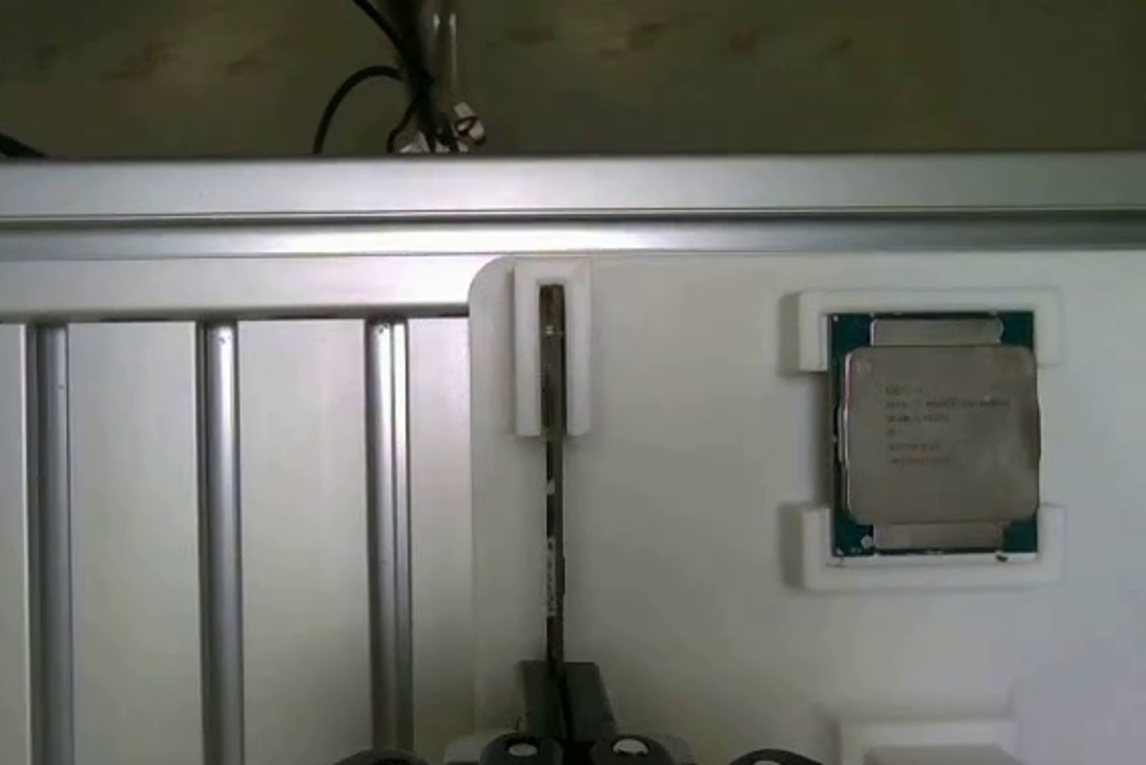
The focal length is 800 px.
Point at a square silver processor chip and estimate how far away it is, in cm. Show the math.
Position in the image: (933, 430)
Endpoints: (842, 434), (1038, 434)
Size in pixels = 1038 − 842 = 196 px
Physical size ≈ 4.2 cm
Depth = focal length × physical size / size in pixels = 800 × 4.2 / 196 = 17.1 cm
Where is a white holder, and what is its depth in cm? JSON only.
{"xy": [682, 580], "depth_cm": 17.8}
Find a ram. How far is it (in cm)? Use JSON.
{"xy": [549, 499], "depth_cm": 17.6}
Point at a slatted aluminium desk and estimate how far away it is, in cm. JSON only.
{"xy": [120, 539], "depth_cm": 18.4}
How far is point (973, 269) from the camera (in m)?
0.179
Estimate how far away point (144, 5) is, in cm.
105.9
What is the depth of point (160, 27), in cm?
105.8
